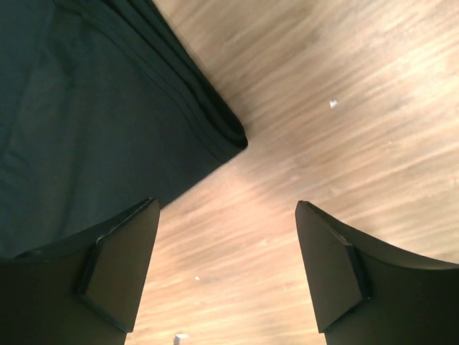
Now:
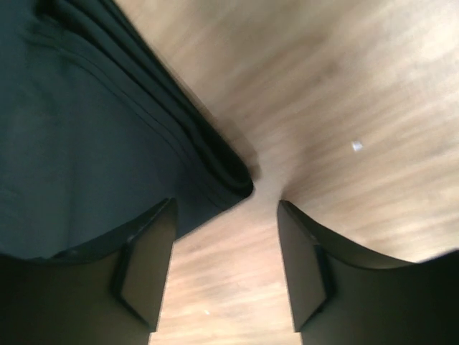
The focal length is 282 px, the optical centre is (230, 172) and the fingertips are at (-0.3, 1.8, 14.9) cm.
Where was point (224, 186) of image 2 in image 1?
[224, 137]
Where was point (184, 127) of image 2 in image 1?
[190, 87]
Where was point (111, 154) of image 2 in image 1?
[119, 115]
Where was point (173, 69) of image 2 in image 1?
[181, 35]
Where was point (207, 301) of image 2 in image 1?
[198, 266]
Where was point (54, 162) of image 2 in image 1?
[61, 124]
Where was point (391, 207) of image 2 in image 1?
[360, 157]
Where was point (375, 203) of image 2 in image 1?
[347, 154]
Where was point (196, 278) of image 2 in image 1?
[189, 241]
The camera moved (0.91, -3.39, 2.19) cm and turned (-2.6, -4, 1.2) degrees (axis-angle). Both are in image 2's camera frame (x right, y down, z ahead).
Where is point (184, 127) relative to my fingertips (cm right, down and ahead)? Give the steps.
In image 1: (190, 87)
Lens distortion: small
With the camera's turn undone = (190, 87) rotated by (2.6, 4, -1.2) degrees = (208, 74)
Disparity in y = 74 - 127 = -53 px
Pixels from centre = 74 - 172 = -98 px
Depth = (focal length * move down - pixels from centre * move ahead) / disparity = (282 * (-3.39) - (-98) * 2.19) / (-53) = (-955.98 - (-214.62)) / (-53) = -741.36 / (-53) = 14.0 cm
Right of the camera = (x - centre x) * depth / focal length = (184 - 230) * 14.0 / 282 = -2.3 cm
Down from the camera = (y - centre y) * depth / focal length = (127 - 172) * 14.0 / 282 = -2.2 cm
Offset = (right, down, depth) - fingertips = (-2.3, -2.2, 14.0) - (-0.3, 1.8, 14.9) = (-2.0, -4.0, -0.9) cm
Would the fingertips close on that exact spot? no
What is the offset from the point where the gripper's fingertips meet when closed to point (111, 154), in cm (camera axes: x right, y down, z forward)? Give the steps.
In image 1: (119, 115)
Lens distortion: small
With the camera's turn undone = (119, 115) rotated by (2.6, 4, -1.2) degrees = (139, 105)
Disparity in y = 105 - 154 = -49 px
Pixels from centre = 105 - 172 = -67 px
Depth = (focal length * move down - pixels from centre * move ahead) / disparity = (282 * (-3.39) - (-67) * 2.19) / (-49) = (-955.98 - (-146.73)) / (-49) = -809.25 / (-49) = 16.5 cm
Right of the camera = (x - centre x) * depth / focal length = (111 - 230) * 16.5 / 282 = -7.0 cm
Down from the camera = (y - centre y) * depth / focal length = (154 - 172) * 16.5 / 282 = -1.1 cm
Offset = (right, down, depth) - fingertips = (-7.0, -1.1, 16.5) - (-0.3, 1.8, 14.9) = (-6.7, -2.9, 1.6) cm
Would the fingertips close on that exact spot? no
